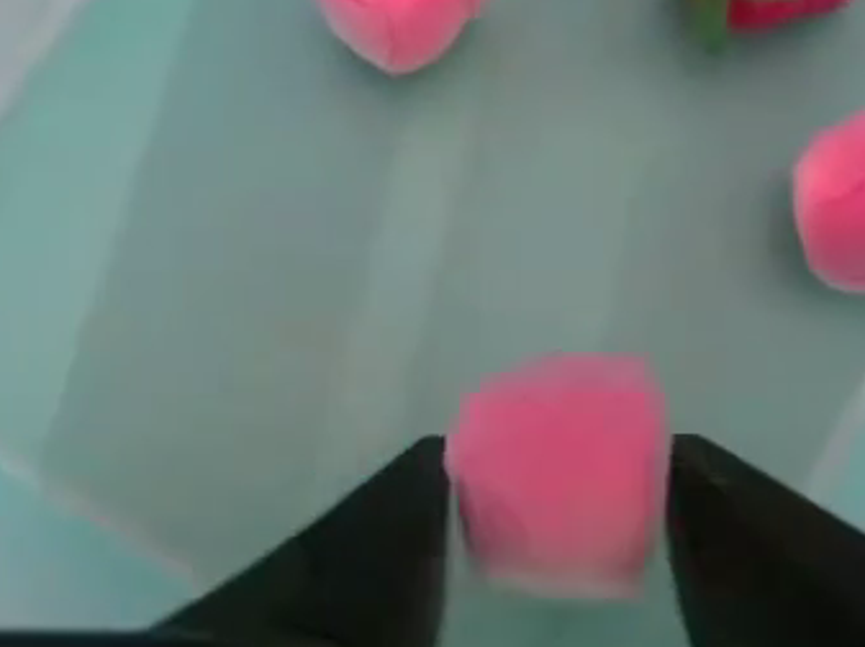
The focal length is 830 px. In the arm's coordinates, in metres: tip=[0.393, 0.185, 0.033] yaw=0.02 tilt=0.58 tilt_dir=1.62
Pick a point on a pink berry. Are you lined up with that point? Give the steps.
Pink berry: at (555, 471)
Spot straight below the gripper: (564, 474)
Error right in the picture ≈ -0.001 m
Error up in the picture ≈ 0.000 m
Picture right, in the arm's axes = (cos(yaw), sin(yaw)) = (cos(0.02), sin(0.02)) = (1.000, 0.020)
Picture up, in the arm's axes = (-sin(yaw), cos(yaw)) = (-0.020, 1.000)
Move = error right × picture right + error up × picture up = -0.001 × (1.000, 0.020) + 0.000 × (-0.020, 1.000) = (-0.001, 0.000) m
Target = tip + move = (0.393, 0.185) + (-0.001, 0.000) = (0.392, 0.185) m
Distance to move = √((-0.001)² + 0.000²) = 0.001 m
Lined up (within 0.02 m)? 0.001 < 0.02, so yes
